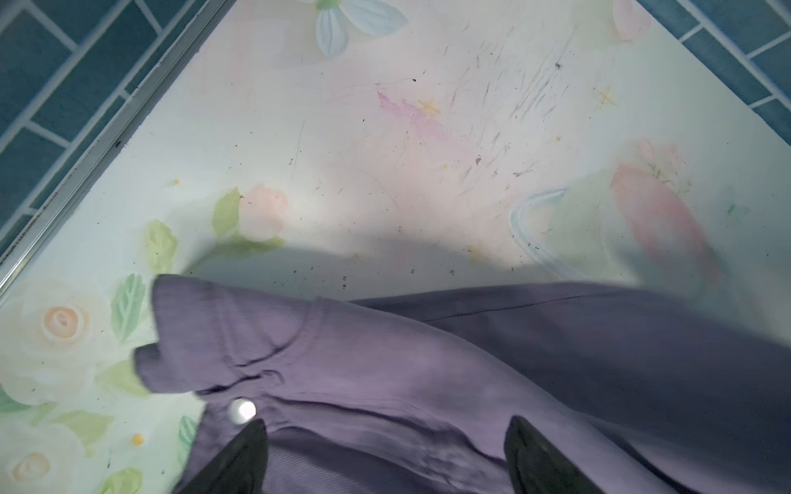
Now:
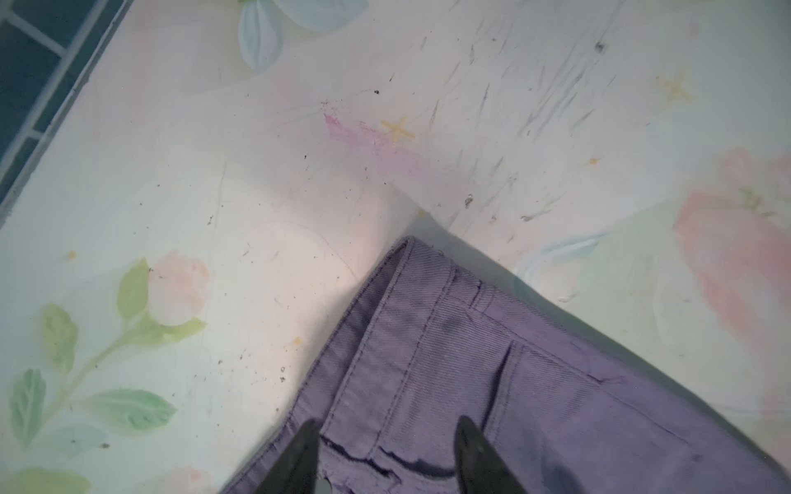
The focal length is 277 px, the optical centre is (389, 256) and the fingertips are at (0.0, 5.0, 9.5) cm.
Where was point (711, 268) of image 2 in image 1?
[635, 215]
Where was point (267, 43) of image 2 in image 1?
[337, 38]
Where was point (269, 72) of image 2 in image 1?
[338, 59]
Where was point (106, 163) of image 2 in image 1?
[209, 112]
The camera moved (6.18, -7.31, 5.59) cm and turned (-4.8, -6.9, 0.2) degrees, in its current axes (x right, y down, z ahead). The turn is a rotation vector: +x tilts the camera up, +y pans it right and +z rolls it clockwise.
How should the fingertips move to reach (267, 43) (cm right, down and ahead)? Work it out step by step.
In image 1: (337, 38)
Lens distortion: small
Corrected for the turn = (337, 38) rotated by (4.8, 6.9, -0.2) degrees = (368, 2)
Parallax in x = 368 − 267 = 101 px
Pixels from centre = 368 − 389 = -21 px
Depth = (focal length × move right − pixels from centre × move ahead) ÷ parallax = (277 × 6.18 − (-21) × 5.59) ÷ 101 = (1711.86 − (-117.39)) ÷ 101 = 1829.25 ÷ 101 = 18.1 cm
Right of the camera ≈ -7.9 cm
Down from the camera ≈ -13.1 cm
Offset = (right, down, depth) − fingertips = (-7.9, -13.1, 18.1) − (0.0, 5.0, 9.5) = (-7.9, -18.1, 8.6) cm
Between the fingers? no
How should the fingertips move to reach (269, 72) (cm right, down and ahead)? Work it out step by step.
In image 1: (338, 59)
Lens distortion: small
Corrected for the turn = (338, 59) rotated by (4.8, 6.9, -0.2) degrees = (369, 25)
Parallax in x = 369 − 269 = 100 px
Pixels from centre = 369 − 389 = -20 px
Depth = (focal length × move right − pixels from centre × move ahead) ÷ parallax = (277 × 6.18 − (-20) × 5.59) ÷ 100 = (1711.86 − (-111.8)) ÷ 100 = 1823.66 ÷ 100 = 18.2 cm
Right of the camera ≈ -7.9 cm
Down from the camera ≈ -11.4 cm
Offset = (right, down, depth) − fingertips = (-7.9, -11.4, 18.2) − (0.0, 5.0, 9.5) = (-7.9, -16.4, 8.7) cm
Between the fingers? no
